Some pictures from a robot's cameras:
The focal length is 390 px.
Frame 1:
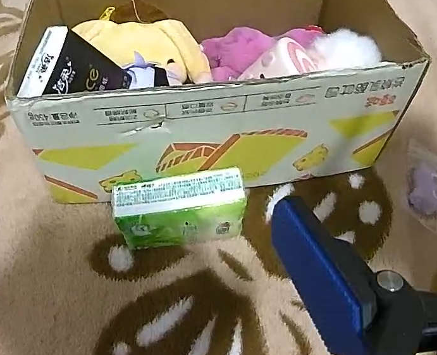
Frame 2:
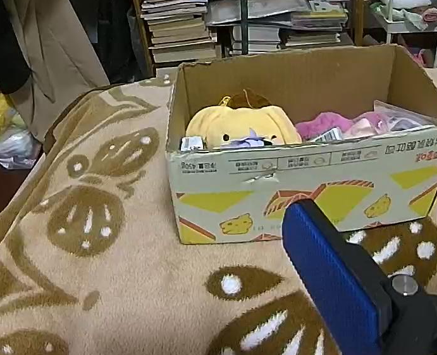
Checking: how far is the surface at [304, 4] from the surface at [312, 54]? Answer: Best guess: 32.0in.
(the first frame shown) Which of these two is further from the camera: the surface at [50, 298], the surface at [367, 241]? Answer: The surface at [367, 241] is the more distant one.
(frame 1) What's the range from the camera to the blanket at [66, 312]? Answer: Somewhere near 9.1in.
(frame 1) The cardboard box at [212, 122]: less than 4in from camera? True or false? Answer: False.
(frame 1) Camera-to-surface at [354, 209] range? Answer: 11.2in or so.
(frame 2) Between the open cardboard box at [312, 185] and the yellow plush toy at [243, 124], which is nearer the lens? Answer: The open cardboard box is closest.
